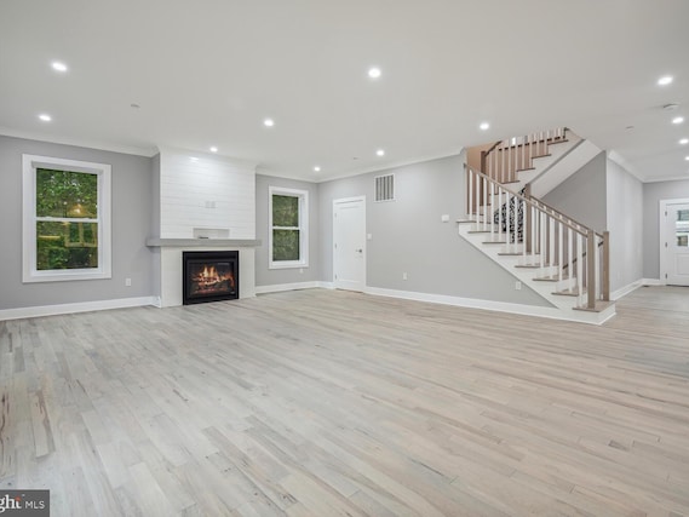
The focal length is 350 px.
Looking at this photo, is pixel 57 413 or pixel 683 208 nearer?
pixel 57 413

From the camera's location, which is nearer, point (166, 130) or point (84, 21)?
point (84, 21)

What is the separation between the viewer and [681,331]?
4.05 meters

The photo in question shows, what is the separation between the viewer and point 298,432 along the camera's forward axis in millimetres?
1911

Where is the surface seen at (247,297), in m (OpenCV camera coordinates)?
(-1.91, 0.77, 6.92)

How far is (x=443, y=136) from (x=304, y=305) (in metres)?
3.55

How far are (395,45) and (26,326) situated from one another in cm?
552

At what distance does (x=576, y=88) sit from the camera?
3.60 metres

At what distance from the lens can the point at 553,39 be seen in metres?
2.74

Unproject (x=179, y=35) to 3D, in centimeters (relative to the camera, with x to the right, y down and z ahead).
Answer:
(-131, -178, 280)

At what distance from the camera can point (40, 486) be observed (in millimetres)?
1513

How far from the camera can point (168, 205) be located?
5.95 m

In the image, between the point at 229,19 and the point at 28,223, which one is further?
the point at 28,223

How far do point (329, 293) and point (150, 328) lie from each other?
146 inches

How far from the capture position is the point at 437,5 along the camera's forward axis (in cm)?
239

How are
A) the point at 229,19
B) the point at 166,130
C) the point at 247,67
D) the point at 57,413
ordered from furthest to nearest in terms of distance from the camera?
1. the point at 166,130
2. the point at 247,67
3. the point at 229,19
4. the point at 57,413

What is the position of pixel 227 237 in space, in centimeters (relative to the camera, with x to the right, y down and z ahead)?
(-227, -40, 678)

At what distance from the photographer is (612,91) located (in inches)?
143

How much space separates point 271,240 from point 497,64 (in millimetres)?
5712

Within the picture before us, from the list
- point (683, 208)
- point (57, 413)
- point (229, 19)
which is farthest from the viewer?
point (683, 208)

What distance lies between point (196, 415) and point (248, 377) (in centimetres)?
65

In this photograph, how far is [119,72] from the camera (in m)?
3.38

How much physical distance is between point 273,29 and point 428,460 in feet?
10.1
